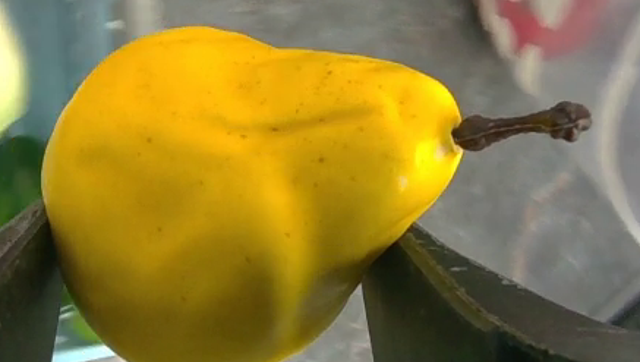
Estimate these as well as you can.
[request] Looking at this photo, what's the depth of the spot at pixel (385,318)?
[reply] approximately 0.123 meters
[request] Judging from the image, how far is the spot at pixel (204,144) from the spot at pixel (318,346)?
[reply] approximately 0.309 meters
[request] is the spot at pixel (79,32) nearer to camera compared to the spot at pixel (409,181)
Yes or no?
[reply] no
[request] Which one is more distant from the lens: the spot at pixel (318,346) or the spot at pixel (15,100)?
[reply] the spot at pixel (318,346)
[request] How long would a straight line from the spot at pixel (106,329) to the spot at pixel (409,181) be?
[reply] approximately 0.065 meters
[request] Find the depth of the spot at pixel (106,329).
[reply] approximately 0.121 meters
[request] Range to the spot at pixel (204,144)?
[reply] approximately 0.109 meters
[request] Please determine how far apart the spot at pixel (385,318) and the spot at pixel (79,32) are.
[reply] approximately 0.220 meters
